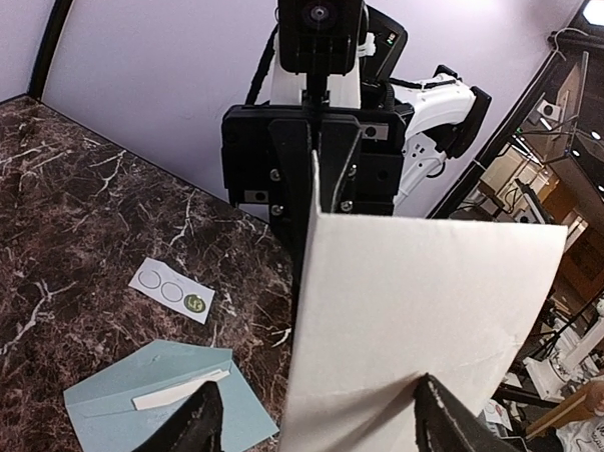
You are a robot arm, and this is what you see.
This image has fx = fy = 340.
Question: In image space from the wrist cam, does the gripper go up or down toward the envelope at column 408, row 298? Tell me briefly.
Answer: Move up in the image.

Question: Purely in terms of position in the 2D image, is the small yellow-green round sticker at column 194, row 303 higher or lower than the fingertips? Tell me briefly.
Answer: The small yellow-green round sticker at column 194, row 303 is higher in the 2D image.

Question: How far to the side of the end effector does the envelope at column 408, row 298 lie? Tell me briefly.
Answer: Just about 0.8 inches right.

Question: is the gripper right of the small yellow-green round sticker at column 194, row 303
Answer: Yes.

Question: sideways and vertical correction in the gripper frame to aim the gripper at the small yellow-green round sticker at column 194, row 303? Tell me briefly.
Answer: Go 6.6 inches left and 8.2 inches down.

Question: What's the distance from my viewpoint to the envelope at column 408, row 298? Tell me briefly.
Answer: The envelope at column 408, row 298 sits about 3.1 inches away.

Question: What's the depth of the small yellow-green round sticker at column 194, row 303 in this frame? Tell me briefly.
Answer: It's 17.7 inches away.

